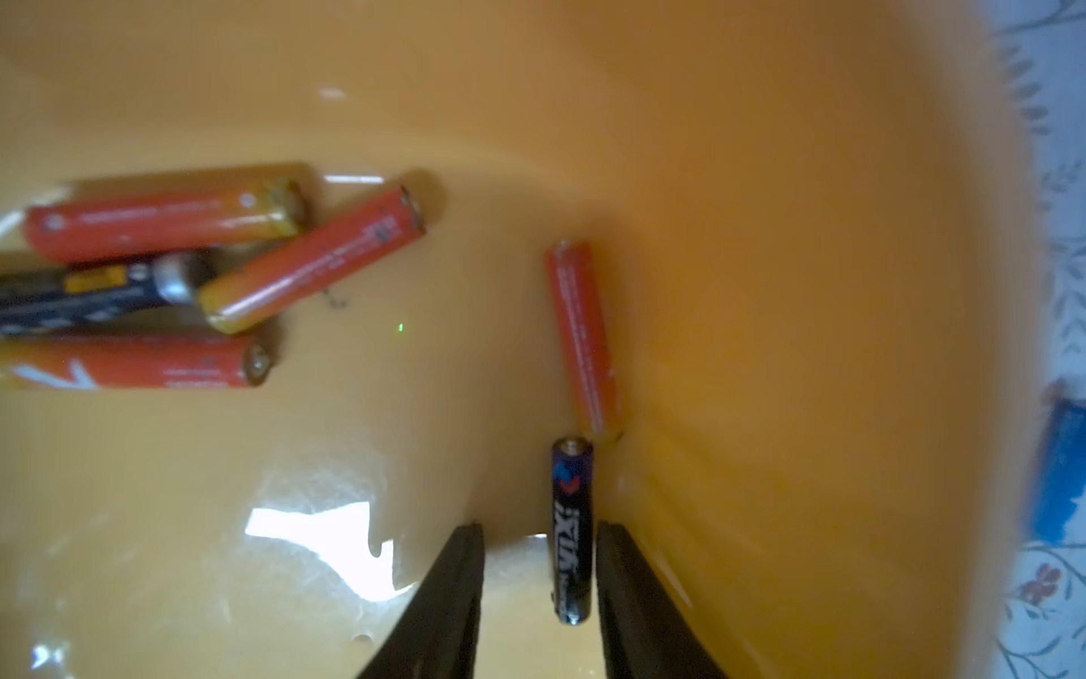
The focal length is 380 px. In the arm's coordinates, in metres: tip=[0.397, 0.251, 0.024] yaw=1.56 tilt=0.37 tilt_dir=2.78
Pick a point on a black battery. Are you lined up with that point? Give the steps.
Black battery: pixel (572, 530)
Where the gripper would land: (538, 535)
Offset right in the picture ~ 0.007 m
Offset up in the picture ~ 0.008 m
Picture right, in the arm's axes = (cos(yaw), sin(yaw)) = (cos(1.56), sin(1.56)) = (0.011, 1.000)
Picture up, in the arm's axes = (-sin(yaw), cos(yaw)) = (-1.000, 0.011)
Move = offset right * picture right + offset up * picture up = 0.007 * (0.011, 1.000) + 0.008 * (-1.000, 0.011) = (-0.008, 0.007) m
Goal = tip + move = (0.397, 0.251) + (-0.008, 0.007) = (0.389, 0.258) m
Distance to move = sqrt((-0.008)**2 + 0.007**2) = 0.011 m
Lined up (within 0.02 m)? 0.011 < 0.02, so yes
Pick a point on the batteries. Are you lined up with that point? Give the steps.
Batteries: pixel (312, 261)
Where the gripper would land: (538, 535)
Offset right in the picture ~ -0.046 m
Offset up in the picture ~ 0.066 m
Picture right, in the arm's axes = (cos(yaw), sin(yaw)) = (cos(1.56), sin(1.56)) = (0.011, 1.000)
Picture up, in the arm's axes = (-sin(yaw), cos(yaw)) = (-1.000, 0.011)
Move = offset right * picture right + offset up * picture up = -0.046 * (0.011, 1.000) + 0.066 * (-1.000, 0.011) = (-0.067, -0.045) m
Goal = tip + move = (0.397, 0.251) + (-0.067, -0.045) = (0.330, 0.206) m
Distance to move = sqrt((-0.067)**2 + (-0.045)**2) = 0.081 m
Lined up (within 0.02 m)? 0.081 >= 0.02, so no
